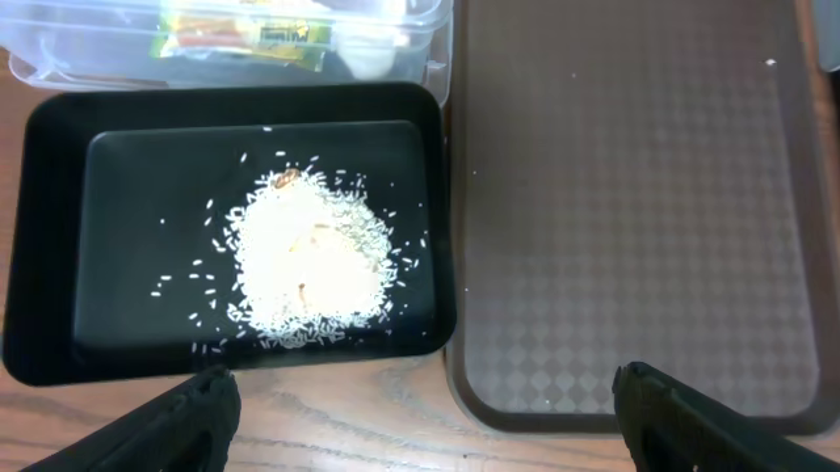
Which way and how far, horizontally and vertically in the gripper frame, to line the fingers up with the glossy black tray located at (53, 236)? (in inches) left 9.7 inches and down 2.0 inches
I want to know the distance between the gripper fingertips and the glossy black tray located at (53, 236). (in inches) roughly 12.1 inches
